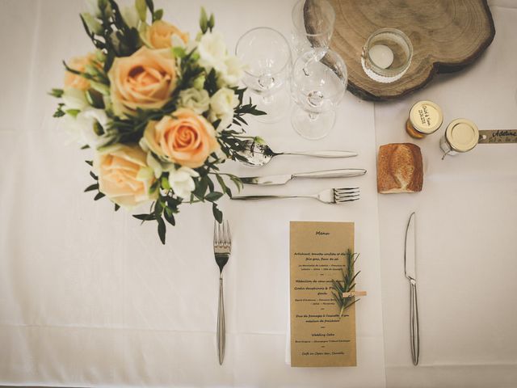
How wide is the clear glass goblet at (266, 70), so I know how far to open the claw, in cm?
Around 6.5 centimeters
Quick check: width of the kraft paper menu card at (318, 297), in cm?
Around 9.0 centimeters
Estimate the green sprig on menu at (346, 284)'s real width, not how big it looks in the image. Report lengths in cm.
Around 3.3 centimeters
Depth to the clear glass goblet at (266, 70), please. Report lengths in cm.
Around 57.8 centimeters
